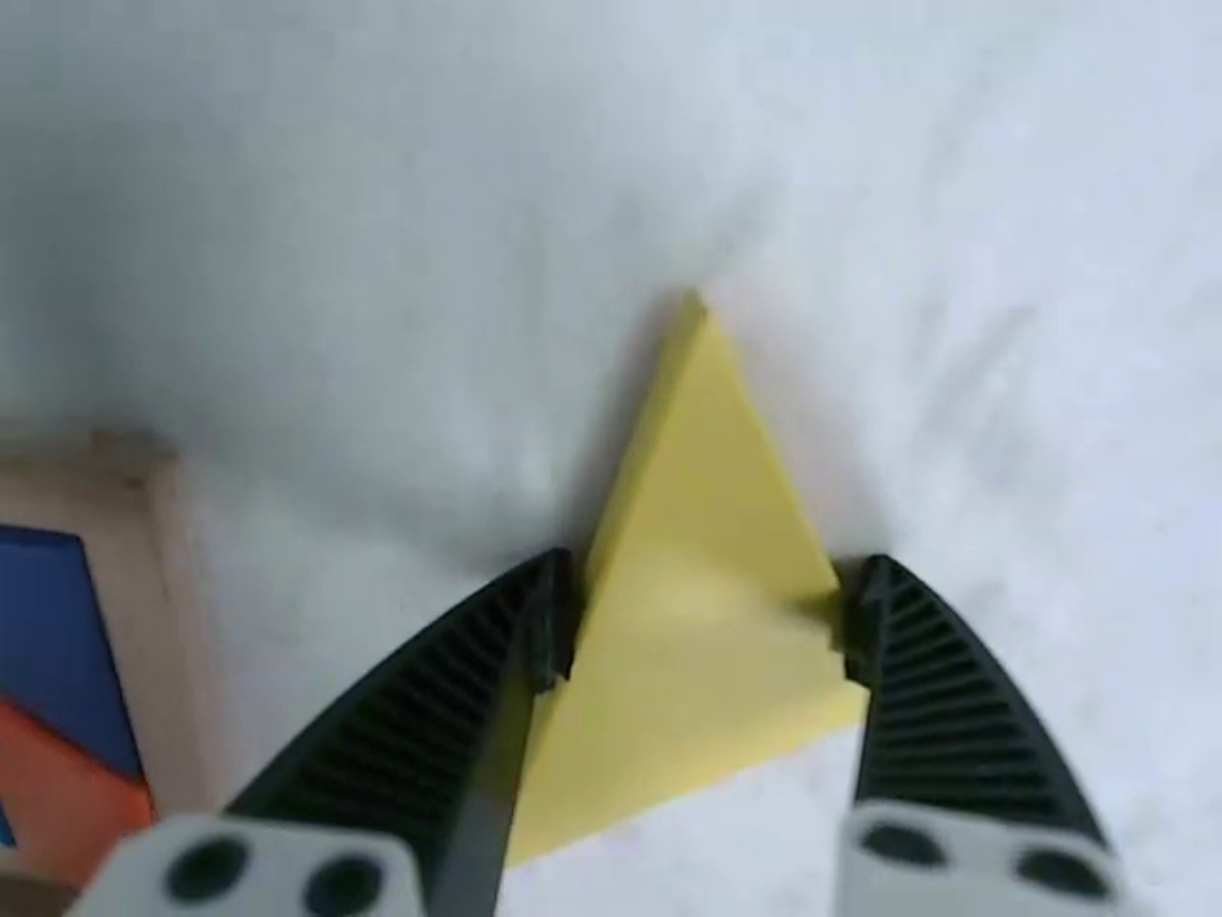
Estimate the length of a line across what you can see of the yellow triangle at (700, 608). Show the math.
True size: about 3.5 cm
Edge pixels: (586, 572), (837, 653)
Apparent size = sqrt((837 - 586)^2 + (653 - 572)^2) = 264 px
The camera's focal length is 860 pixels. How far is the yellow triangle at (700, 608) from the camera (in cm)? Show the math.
Distance = focal length * true size / apparent size = 860 * 3.5 / 264 = 11.4 cm
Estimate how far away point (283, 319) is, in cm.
9.8
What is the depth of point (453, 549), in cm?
11.6
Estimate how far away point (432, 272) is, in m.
0.093
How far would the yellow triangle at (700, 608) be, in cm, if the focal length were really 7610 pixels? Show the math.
Distance = focal length * true size / apparent size = 7610 * 3.5 / 264 = 100.9 cm
